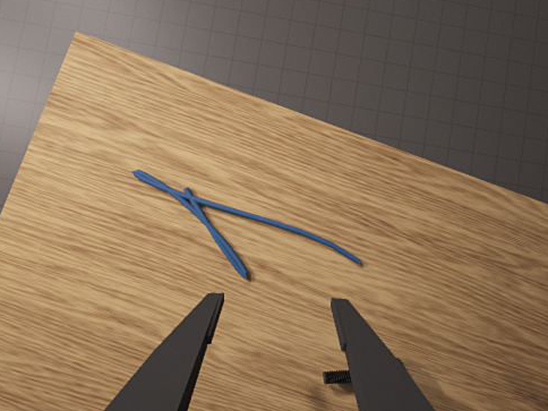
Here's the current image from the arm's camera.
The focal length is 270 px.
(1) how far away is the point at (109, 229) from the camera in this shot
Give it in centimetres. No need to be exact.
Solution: about 23 cm
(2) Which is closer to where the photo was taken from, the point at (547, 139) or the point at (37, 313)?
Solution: the point at (37, 313)
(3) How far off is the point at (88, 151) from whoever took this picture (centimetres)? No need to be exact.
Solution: about 24 cm
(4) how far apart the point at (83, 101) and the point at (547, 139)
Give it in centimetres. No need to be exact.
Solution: about 43 cm
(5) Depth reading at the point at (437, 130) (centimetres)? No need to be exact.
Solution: about 26 cm
